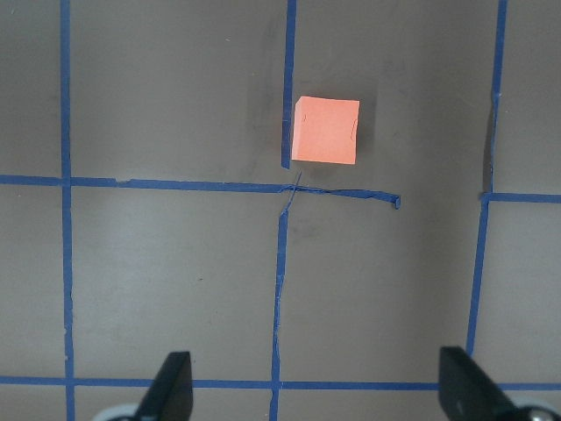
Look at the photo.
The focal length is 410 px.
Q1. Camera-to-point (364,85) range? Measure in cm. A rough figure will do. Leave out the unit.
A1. 46

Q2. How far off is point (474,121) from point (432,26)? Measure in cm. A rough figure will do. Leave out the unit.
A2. 12

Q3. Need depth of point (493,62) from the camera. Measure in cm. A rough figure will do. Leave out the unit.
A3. 46

